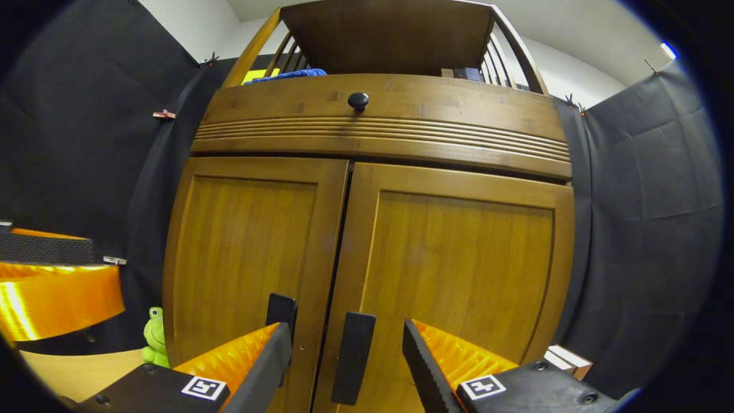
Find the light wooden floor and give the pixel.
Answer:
(73, 375)

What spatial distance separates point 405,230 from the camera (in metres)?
0.27

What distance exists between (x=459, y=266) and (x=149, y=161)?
1154 mm

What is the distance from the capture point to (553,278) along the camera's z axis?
22.8 cm

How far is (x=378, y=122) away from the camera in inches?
12.07

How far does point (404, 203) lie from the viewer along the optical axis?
277 millimetres

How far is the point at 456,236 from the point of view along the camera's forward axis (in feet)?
0.85

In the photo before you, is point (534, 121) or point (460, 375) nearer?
point (460, 375)

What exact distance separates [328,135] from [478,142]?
0.18 meters

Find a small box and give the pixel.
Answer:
[568, 359]

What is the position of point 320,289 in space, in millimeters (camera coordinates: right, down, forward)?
(-50, 105, 269)

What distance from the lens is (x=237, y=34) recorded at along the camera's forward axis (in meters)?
1.60

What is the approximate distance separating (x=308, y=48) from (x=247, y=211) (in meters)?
0.74

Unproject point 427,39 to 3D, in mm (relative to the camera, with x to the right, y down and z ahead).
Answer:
(194, -565, 601)

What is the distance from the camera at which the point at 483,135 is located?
282 mm

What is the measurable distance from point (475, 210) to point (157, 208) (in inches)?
43.26

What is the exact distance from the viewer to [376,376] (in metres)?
0.24

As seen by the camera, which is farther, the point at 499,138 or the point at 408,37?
the point at 408,37

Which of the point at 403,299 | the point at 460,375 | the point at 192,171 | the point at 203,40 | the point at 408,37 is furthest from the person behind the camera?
the point at 203,40
